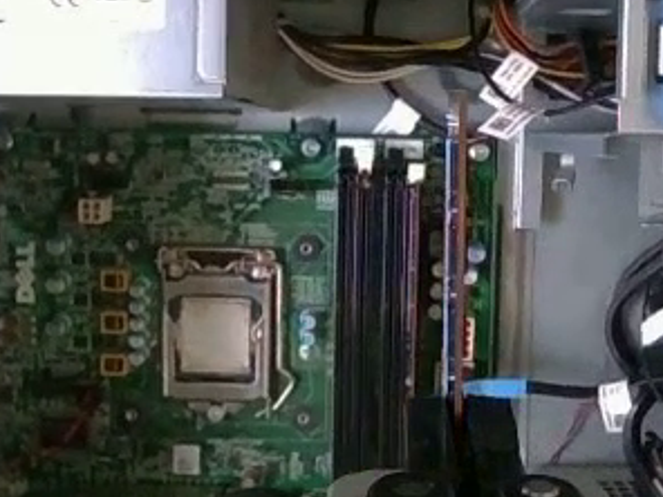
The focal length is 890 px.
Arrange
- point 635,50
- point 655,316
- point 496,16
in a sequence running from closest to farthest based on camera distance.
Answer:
point 635,50
point 496,16
point 655,316

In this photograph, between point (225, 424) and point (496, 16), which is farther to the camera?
point (225, 424)

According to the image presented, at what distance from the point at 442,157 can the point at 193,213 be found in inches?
4.32

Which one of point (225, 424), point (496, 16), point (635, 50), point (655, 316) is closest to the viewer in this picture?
point (635, 50)

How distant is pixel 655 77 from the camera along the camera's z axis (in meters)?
0.228

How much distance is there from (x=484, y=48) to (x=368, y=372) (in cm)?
14.8

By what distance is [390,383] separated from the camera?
1.260 feet

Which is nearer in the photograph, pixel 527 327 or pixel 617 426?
pixel 617 426

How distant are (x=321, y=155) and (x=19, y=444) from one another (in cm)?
18.5

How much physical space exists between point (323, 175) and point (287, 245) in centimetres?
3.4

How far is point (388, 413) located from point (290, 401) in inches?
1.73

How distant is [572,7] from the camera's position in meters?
0.305

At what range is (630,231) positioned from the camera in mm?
395

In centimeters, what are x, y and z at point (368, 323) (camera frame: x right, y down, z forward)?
(1.6, 3.2, 38.2)

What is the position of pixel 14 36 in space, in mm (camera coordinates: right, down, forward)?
(-84, -57, 238)

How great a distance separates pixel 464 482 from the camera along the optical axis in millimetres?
139

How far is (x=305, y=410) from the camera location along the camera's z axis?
0.396 metres

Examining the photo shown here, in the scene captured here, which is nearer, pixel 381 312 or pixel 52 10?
pixel 52 10

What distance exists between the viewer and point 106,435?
15.83 inches

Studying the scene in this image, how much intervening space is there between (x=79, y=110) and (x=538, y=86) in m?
0.199

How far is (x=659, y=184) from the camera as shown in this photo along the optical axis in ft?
1.091

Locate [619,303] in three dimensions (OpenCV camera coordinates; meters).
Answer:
(0.129, 0.025, 0.392)

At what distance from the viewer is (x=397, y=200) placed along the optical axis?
0.372m
